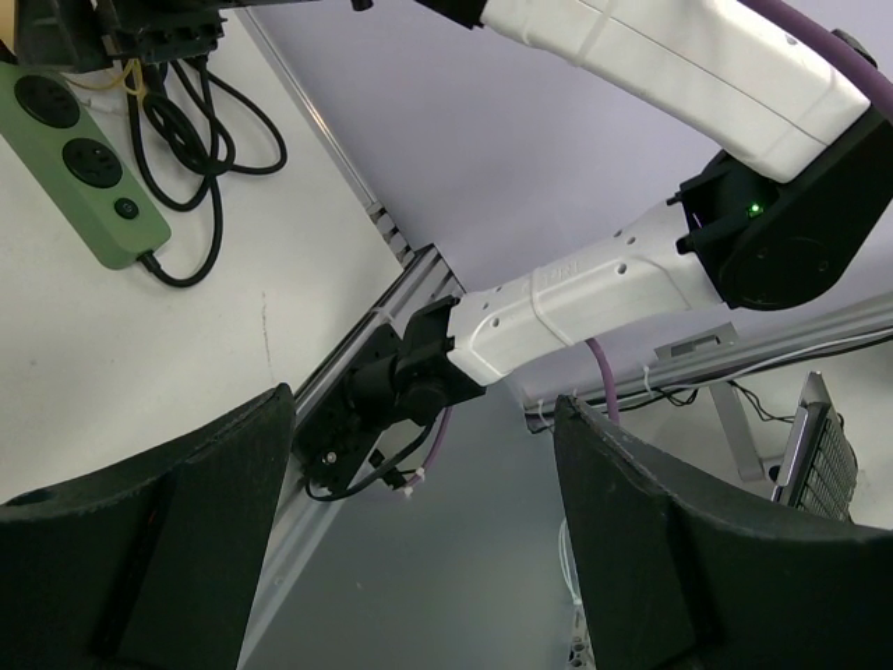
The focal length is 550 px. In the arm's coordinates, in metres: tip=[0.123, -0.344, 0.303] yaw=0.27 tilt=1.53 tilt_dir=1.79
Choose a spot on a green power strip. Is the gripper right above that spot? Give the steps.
Green power strip: pixel (53, 136)
Going straight down, the gripper lands at: (13, 557)
Gap right in the image ≈ -0.094 m (measured in the arm's xy plane; from this camera angle, the point appears right of the landing spot)
Gap up in the image ≈ 0.242 m
Image right, in the arm's axes = (cos(yaw), sin(yaw)) = (cos(0.27), sin(0.27)) = (0.964, 0.267)
Image up, in the arm's axes = (-sin(yaw), cos(yaw)) = (-0.267, 0.964)
Move = gap right * image right + gap up * image up = -0.094 * (0.964, 0.267) + 0.242 * (-0.267, 0.964) = (-0.155, 0.208) m
New position = tip + move = (0.123, -0.344) + (-0.155, 0.208) = (-0.032, -0.136) m
Length of the move = sqrt((-0.155)^2 + 0.208^2) = 0.259 m
Lined up (within 0.02 m)? 0.259 >= 0.02, so no
